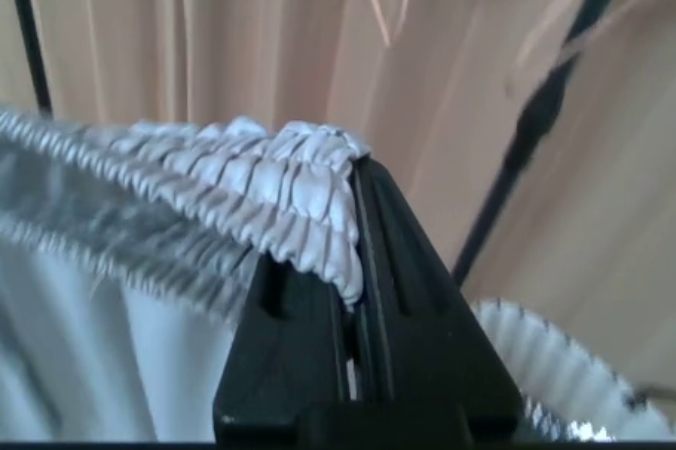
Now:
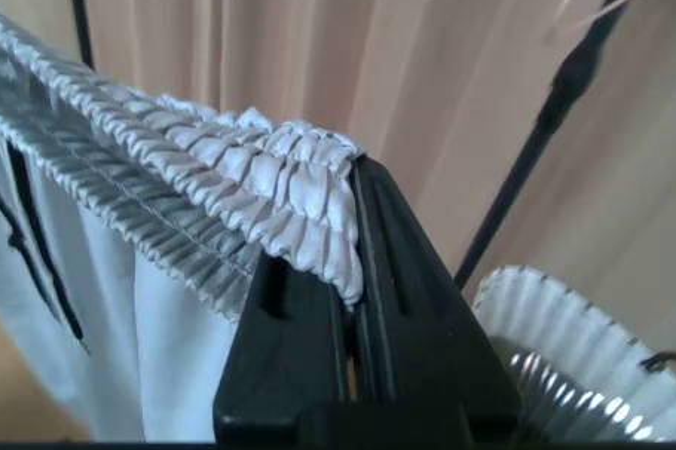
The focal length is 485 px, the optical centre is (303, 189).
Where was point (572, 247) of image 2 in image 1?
[549, 275]
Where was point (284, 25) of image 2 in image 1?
[248, 59]
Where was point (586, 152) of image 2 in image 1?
[557, 181]
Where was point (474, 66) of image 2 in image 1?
[442, 97]
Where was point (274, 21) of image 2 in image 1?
[238, 55]
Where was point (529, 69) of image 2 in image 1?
[496, 99]
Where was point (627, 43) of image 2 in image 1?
[592, 73]
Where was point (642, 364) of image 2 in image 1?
[625, 400]
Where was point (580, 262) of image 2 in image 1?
[557, 290]
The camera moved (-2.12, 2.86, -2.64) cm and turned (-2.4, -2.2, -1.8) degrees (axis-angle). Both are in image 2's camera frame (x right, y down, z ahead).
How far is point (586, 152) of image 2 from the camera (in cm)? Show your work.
Same point in image 1: (557, 181)
Lens distortion: small
With the camera's turn undone = (557, 181) rotated by (2.4, 2.2, 1.8) degrees = (582, 169)
Disparity in y = 169 - 152 = 17 px
Pixels from centre = 169 - 189 = -20 px
Depth = (focal length * move down - pixels from centre * move ahead) / disparity = (485 * 2.86 - (-20) * (-2.64)) / 17 = (1387.1 - 52.8) / 17 = 1334.3 / 17 = 78.5 cm
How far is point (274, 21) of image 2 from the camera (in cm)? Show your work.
Same point in image 1: (238, 55)
Lens distortion: small
With the camera's turn undone = (238, 55) rotated by (2.4, 2.2, 1.8) degrees = (261, 32)
Disparity in x = 261 - 274 = -13 px
Pixels from centre = 261 - 303 = -42 px
Depth = (focal length * move right - pixels from centre * move ahead) / disparity = (485 * (-2.12) - (-42) * (-2.64)) / (-13) = (-1028.2 - 110.88) / (-13) = -1139.08 / (-13) = 87.6 cm
